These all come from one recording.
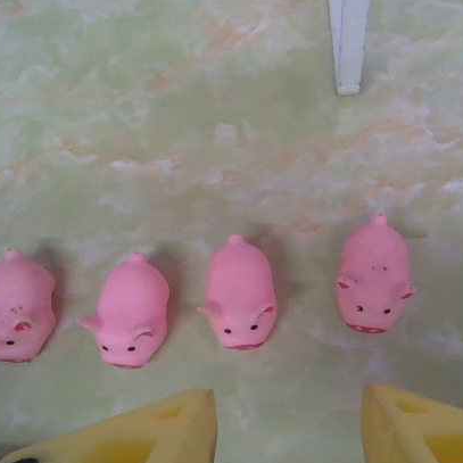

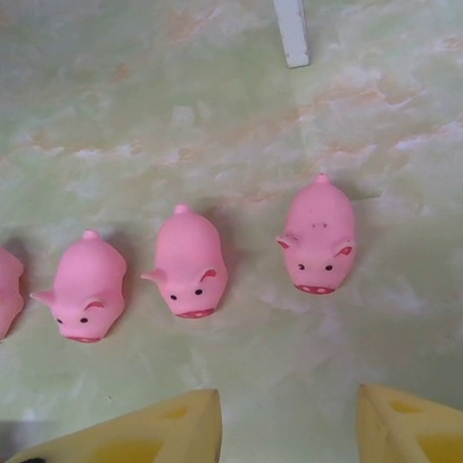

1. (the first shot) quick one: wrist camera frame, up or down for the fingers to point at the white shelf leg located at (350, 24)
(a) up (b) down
a
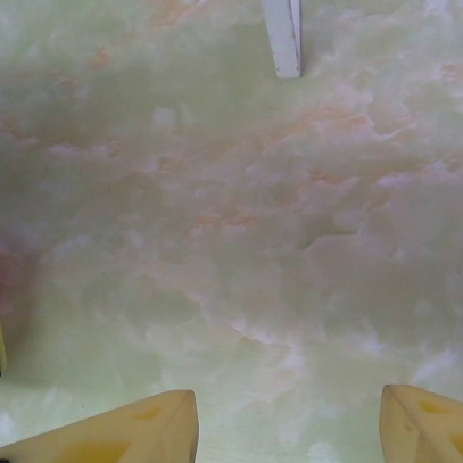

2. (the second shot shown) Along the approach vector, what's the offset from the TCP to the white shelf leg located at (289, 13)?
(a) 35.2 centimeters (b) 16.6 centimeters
b
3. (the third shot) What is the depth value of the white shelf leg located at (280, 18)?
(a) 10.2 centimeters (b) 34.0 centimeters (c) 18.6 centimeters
c
